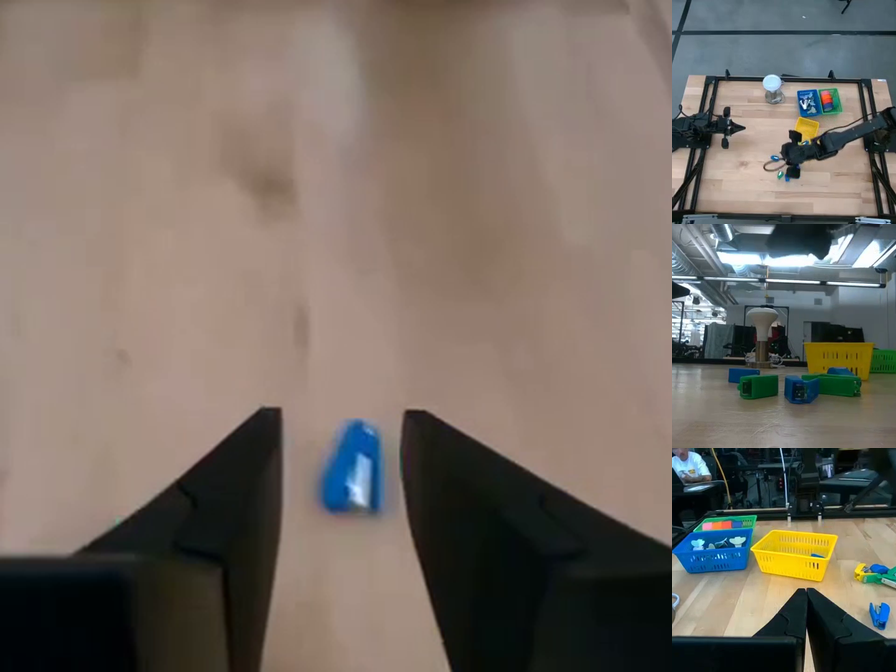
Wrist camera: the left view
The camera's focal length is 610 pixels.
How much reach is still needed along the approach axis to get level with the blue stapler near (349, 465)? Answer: 13.3 centimetres from the fingertips.
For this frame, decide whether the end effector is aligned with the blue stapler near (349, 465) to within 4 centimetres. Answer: No.
